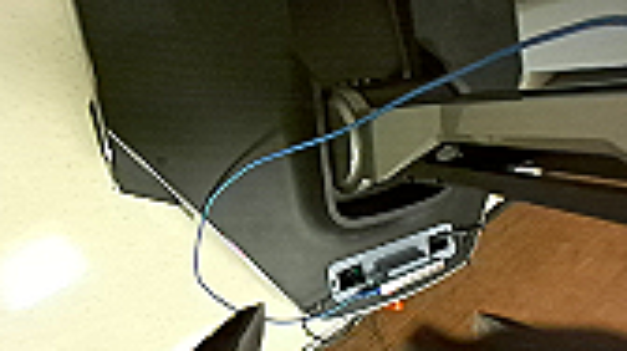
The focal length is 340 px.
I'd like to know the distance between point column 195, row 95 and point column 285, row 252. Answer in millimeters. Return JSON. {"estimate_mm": 215}
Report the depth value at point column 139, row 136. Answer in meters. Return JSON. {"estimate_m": 0.365}
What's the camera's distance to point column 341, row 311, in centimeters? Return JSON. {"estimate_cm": 46.4}
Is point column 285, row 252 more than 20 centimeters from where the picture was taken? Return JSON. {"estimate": true}
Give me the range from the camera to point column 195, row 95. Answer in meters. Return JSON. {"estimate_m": 0.382}
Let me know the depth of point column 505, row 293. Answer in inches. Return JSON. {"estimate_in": 47.0}
